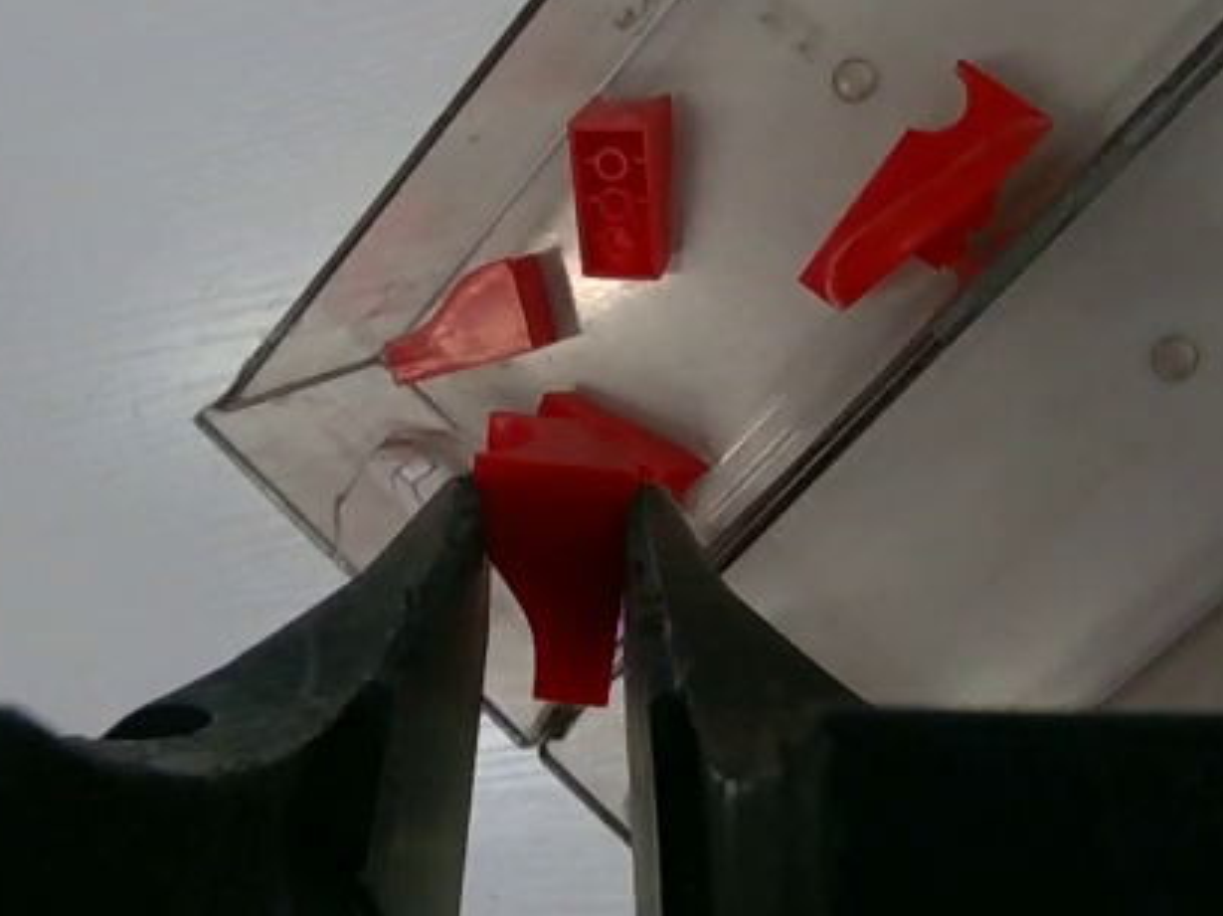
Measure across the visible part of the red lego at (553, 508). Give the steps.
True size: about 2.9 cm
Opposite edges: (531, 643), (568, 422)
Size in the image = sqrt((568 - 531)^2 + (643 - 422)^2) = 224 px
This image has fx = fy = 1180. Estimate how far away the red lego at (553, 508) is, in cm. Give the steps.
Depth = focal length * true size / size in the image = 1180 * 2.9 / 224 = 15.3 cm
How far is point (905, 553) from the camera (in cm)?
23.3
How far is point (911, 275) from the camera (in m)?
0.22
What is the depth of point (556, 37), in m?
0.19
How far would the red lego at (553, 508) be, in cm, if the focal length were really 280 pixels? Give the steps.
Depth = focal length * true size / size in the image = 280 * 2.9 / 224 = 3.6 cm
